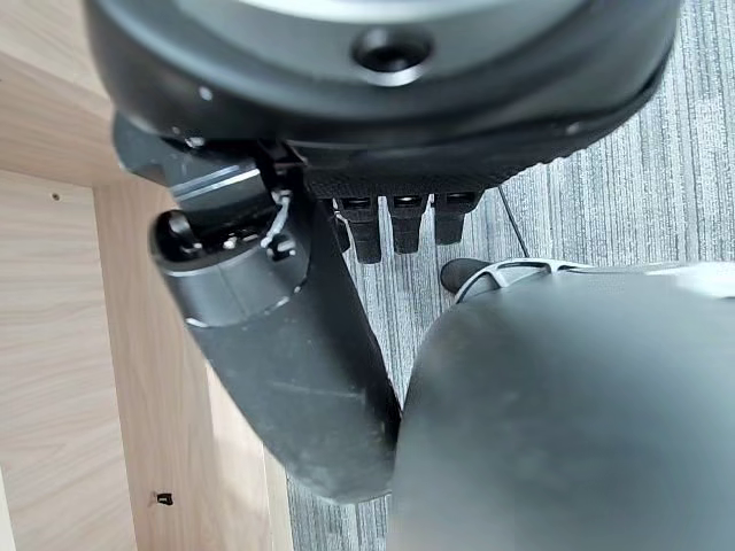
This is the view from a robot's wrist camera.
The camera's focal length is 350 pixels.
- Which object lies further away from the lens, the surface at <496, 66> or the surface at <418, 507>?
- the surface at <418, 507>
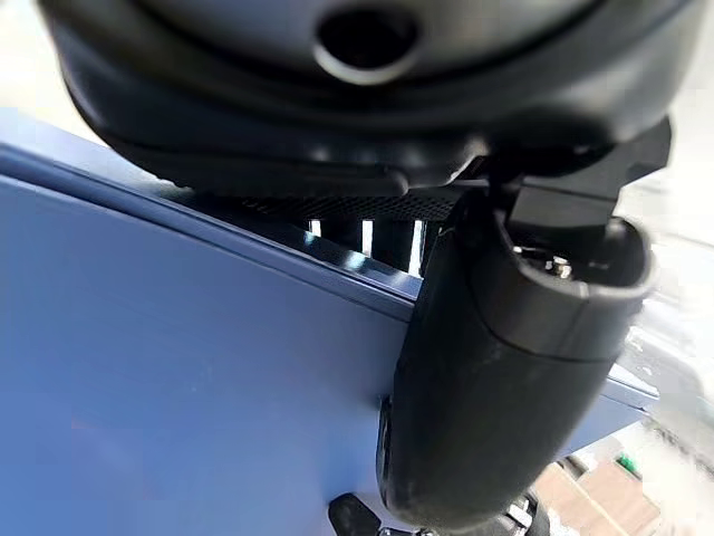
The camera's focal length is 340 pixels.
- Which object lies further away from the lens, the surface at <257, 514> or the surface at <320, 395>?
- the surface at <257, 514>
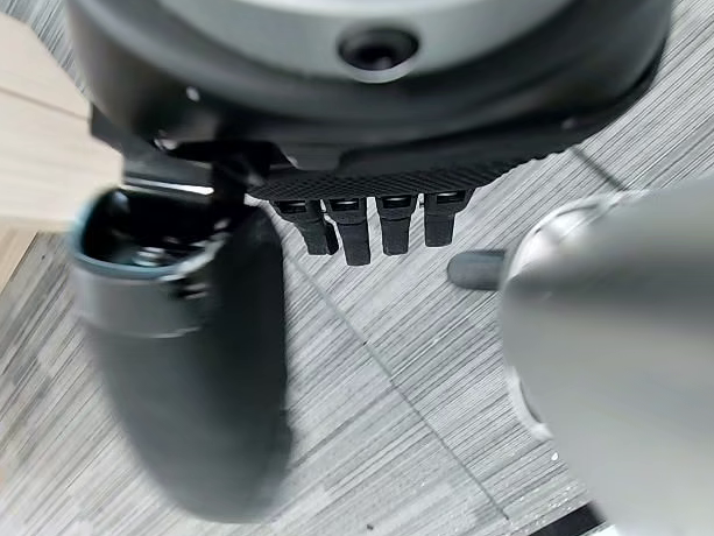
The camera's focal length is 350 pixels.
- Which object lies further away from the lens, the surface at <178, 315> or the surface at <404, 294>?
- the surface at <404, 294>
